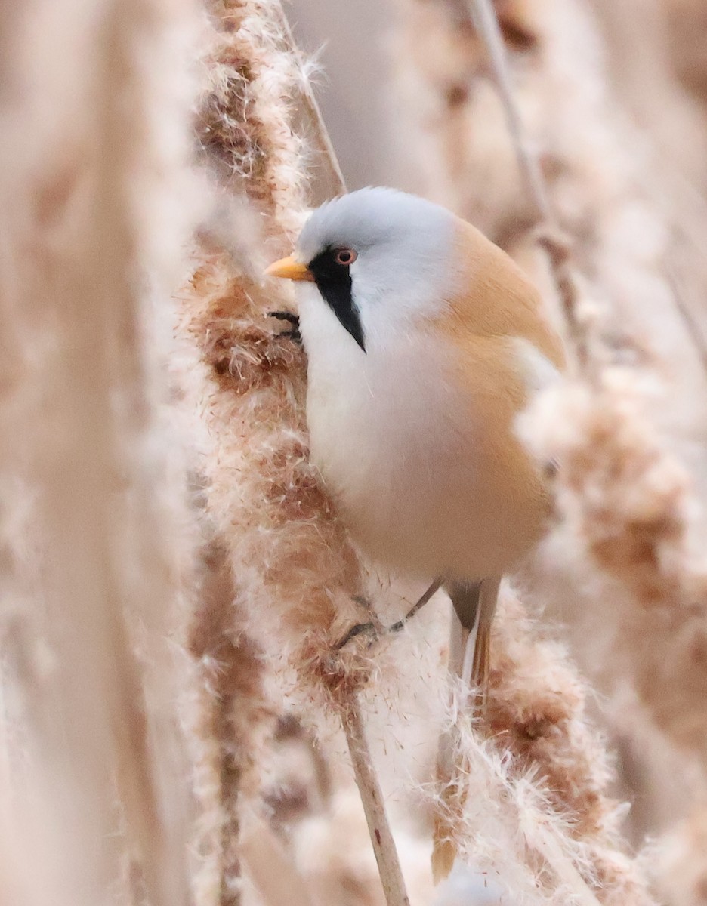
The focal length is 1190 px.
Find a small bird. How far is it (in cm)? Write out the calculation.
Location: (422, 394)
Edges: (375, 187), (484, 691)
Size in the image = sqrt((484 - 375)^2 + (691 - 187)^2) = 516 px
Actual size ≈ 9.3 cm
Depth = focal length * actual size / size in the image = 1190 * 9.3 / 516 = 21.4 cm
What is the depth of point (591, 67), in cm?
19.5
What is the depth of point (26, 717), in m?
0.20
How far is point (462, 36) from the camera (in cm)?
20.2
